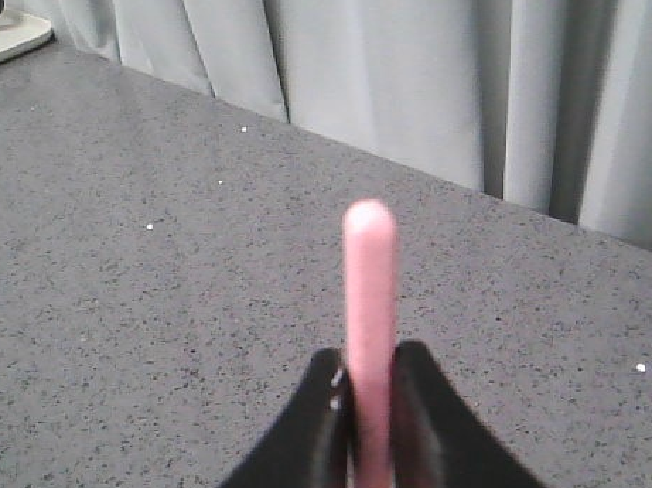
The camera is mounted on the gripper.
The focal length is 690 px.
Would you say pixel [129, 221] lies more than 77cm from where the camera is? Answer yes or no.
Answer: no
